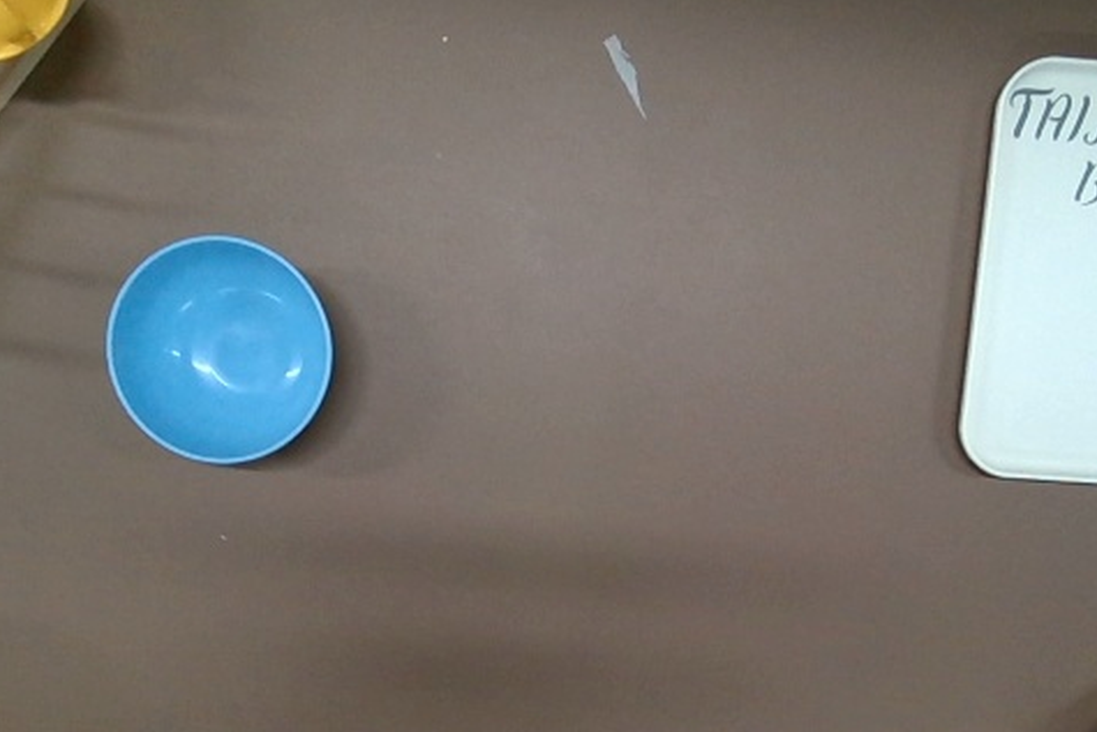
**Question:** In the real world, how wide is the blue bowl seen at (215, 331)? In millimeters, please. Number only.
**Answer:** 131

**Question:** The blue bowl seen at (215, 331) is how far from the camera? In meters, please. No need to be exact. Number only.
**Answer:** 0.56

